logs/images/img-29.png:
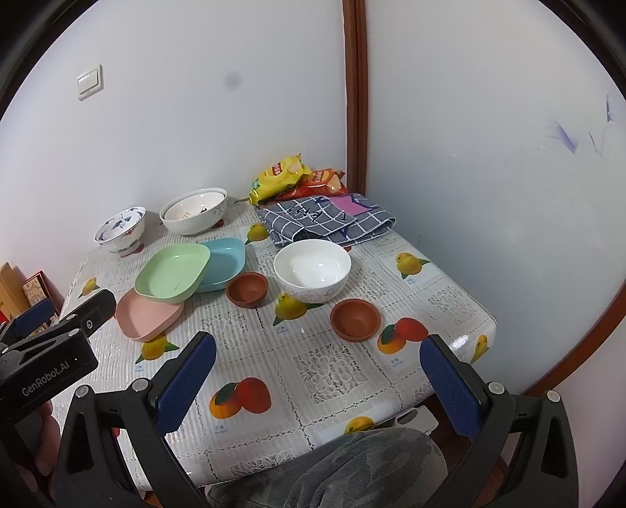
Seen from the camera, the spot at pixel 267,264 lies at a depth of 0.463 m.
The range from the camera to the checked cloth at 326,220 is 0.535 m.
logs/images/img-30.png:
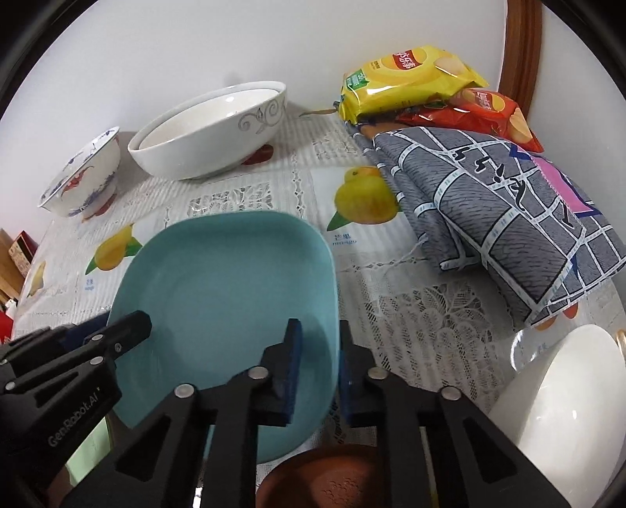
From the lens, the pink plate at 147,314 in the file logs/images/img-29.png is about 0.356 m away.
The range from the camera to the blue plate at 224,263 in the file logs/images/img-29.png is 0.461 m.
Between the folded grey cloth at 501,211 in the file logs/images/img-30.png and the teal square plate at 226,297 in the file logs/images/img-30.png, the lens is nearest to the folded grey cloth.
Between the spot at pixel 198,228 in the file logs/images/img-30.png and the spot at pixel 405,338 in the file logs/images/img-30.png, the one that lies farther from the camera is the spot at pixel 198,228 in the file logs/images/img-30.png.
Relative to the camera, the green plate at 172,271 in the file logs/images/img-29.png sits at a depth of 0.397 m.
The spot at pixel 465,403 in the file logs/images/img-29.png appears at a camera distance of 0.064 m.
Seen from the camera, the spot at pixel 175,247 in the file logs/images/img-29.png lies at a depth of 0.420 m.
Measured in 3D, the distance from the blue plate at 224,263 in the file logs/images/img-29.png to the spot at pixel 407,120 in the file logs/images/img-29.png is 0.578 m.
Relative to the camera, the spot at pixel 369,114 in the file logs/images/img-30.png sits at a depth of 0.243 m.
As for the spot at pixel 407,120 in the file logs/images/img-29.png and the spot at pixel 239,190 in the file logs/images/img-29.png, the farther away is the spot at pixel 239,190 in the file logs/images/img-29.png.
